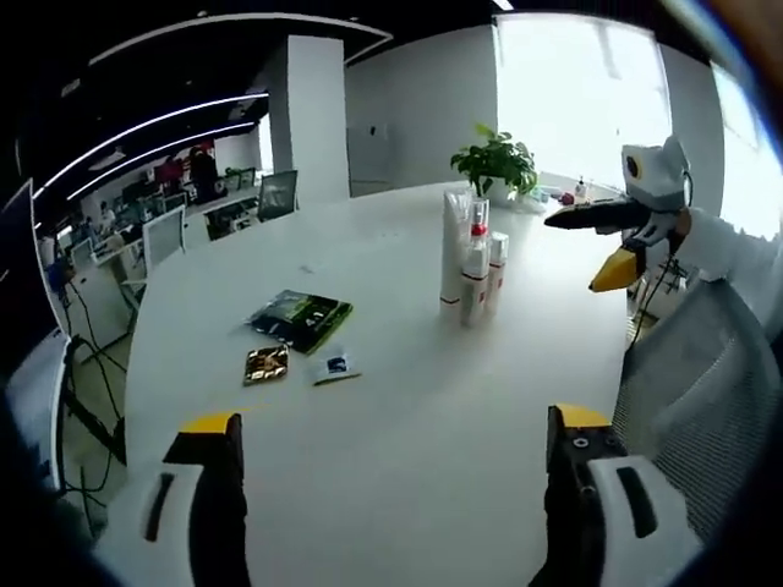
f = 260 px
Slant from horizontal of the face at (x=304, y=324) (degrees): 2
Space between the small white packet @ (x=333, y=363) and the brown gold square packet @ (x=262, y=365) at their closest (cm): 3
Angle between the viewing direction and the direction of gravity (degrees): 58
